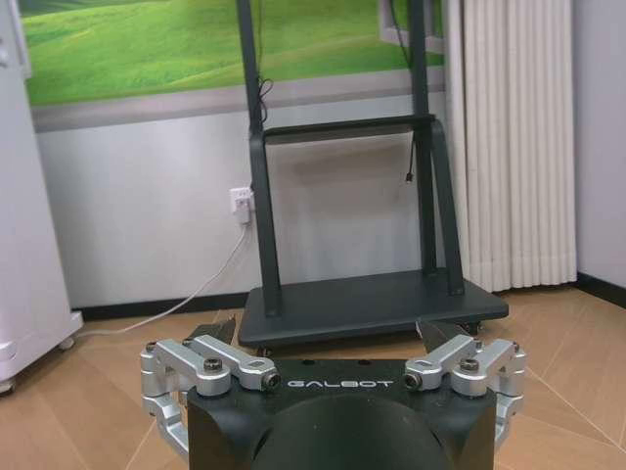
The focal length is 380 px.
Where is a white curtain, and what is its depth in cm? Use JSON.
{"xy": [514, 136], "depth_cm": 118.3}
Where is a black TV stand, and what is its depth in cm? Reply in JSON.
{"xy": [367, 300], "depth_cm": 111.7}
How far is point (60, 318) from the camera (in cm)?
109.9
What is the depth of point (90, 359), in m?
1.092
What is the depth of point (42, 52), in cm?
125.4
